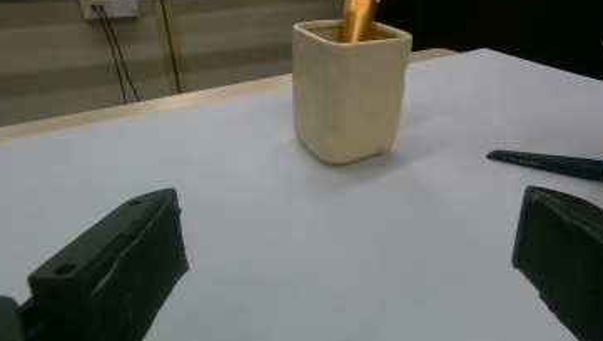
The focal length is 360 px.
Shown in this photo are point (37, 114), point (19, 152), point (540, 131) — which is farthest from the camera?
point (37, 114)

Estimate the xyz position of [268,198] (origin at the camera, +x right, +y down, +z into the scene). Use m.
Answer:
(-0.026, 0.022, 0.288)

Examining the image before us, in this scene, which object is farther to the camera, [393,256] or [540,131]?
[540,131]

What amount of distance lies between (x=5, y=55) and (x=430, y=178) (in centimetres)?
134.4

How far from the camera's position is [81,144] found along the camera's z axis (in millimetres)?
359

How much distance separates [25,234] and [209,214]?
12.3cm

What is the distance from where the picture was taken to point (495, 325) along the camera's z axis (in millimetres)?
192

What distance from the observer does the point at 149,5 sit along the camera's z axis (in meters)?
1.295

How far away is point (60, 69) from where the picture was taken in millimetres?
1219

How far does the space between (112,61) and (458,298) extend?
4.600 feet

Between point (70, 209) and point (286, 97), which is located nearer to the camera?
point (70, 209)

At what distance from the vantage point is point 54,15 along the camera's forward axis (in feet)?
3.776

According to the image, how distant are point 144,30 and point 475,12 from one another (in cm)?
113.9

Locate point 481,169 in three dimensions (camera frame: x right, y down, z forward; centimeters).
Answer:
(16.5, -0.1, 32.5)

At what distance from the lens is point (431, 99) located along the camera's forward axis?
0.463m

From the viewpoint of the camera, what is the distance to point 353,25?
319 mm

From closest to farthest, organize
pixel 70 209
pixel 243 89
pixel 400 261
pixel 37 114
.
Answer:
pixel 400 261 < pixel 70 209 < pixel 243 89 < pixel 37 114

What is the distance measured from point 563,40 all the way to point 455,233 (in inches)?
37.00

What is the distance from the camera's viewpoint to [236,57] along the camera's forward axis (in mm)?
1567

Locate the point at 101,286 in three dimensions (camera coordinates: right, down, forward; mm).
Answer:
(-34, 20, 61)

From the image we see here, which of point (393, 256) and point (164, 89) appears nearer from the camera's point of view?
point (393, 256)

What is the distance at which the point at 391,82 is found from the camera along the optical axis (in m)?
0.298

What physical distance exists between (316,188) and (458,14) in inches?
48.01
